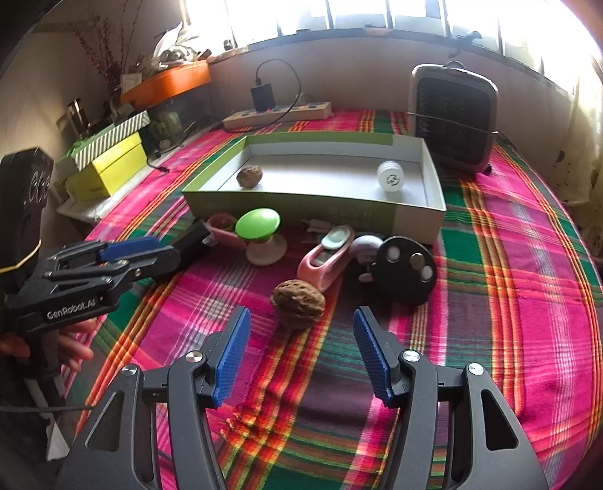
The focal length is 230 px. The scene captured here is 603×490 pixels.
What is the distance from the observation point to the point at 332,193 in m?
0.226

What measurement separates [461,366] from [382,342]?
0.072 metres

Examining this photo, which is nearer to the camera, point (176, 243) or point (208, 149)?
point (176, 243)

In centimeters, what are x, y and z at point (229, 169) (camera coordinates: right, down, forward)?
(-9.2, -10.8, 27.9)

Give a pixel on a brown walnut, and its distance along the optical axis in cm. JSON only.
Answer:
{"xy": [298, 303], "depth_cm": 12.2}

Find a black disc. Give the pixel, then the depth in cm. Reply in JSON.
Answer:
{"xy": [407, 270], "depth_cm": 13.4}

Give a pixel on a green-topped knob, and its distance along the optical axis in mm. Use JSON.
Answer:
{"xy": [258, 224], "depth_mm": 163}

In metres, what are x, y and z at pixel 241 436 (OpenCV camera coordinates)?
(-0.032, 0.100, 0.095)

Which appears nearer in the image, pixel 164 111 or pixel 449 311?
pixel 449 311

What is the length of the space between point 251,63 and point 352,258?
2.040ft

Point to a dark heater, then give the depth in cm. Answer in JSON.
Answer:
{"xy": [452, 117], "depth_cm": 19.2}

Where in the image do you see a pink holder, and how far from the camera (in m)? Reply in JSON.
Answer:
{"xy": [329, 264], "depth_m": 0.141}

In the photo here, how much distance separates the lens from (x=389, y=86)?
414mm

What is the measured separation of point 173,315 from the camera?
0.513ft

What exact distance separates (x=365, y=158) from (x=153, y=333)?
29.4 centimetres

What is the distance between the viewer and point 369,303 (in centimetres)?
14.2

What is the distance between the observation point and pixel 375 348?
82 mm

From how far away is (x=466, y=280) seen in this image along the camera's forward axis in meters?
0.138

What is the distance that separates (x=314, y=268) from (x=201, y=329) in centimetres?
8.9

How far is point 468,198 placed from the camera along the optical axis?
197mm

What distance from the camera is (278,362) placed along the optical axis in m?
0.125

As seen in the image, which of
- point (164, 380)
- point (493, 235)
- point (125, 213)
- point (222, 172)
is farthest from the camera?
point (125, 213)
